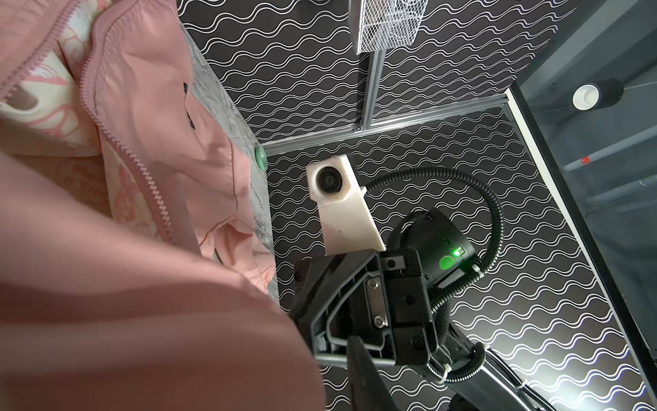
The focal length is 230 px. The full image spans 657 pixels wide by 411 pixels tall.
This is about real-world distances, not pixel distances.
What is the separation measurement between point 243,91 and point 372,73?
36.0 cm

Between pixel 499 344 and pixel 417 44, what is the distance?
2.676ft

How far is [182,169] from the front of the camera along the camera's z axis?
26.2cm

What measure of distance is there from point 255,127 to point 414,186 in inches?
22.98

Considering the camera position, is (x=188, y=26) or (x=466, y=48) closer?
(x=188, y=26)

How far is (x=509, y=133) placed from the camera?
32.87 inches

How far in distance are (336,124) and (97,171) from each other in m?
0.71

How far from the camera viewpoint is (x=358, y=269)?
0.481 ft

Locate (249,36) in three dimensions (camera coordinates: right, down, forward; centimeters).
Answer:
(-16.5, -33.9, 51.6)

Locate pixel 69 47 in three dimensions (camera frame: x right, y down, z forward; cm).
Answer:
(-17.7, -9.8, 15.9)

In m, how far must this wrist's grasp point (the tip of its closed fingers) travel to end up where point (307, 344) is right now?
0.03

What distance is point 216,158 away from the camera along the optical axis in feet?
1.08

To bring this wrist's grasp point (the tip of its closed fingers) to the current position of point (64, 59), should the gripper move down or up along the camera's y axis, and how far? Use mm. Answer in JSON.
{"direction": "up", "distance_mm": 141}

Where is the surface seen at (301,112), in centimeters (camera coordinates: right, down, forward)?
(-6.8, -26.0, 75.1)

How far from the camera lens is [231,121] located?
0.58 m

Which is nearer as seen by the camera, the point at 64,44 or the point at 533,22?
the point at 64,44

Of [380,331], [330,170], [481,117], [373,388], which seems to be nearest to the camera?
[373,388]

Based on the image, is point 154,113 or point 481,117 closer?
point 154,113

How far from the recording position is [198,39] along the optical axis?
19.38 inches

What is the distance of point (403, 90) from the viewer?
2.433ft

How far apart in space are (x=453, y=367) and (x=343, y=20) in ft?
2.10

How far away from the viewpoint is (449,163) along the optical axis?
0.82 m

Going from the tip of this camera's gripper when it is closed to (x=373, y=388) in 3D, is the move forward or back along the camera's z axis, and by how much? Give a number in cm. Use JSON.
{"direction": "back", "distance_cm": 2.9}

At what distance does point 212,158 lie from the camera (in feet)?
1.05

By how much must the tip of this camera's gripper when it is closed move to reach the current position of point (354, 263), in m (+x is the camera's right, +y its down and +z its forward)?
(0.022, -0.010, 0.057)

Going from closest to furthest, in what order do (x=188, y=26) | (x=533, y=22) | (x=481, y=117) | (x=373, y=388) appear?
(x=373, y=388) → (x=188, y=26) → (x=533, y=22) → (x=481, y=117)

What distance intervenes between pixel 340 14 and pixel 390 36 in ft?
0.50
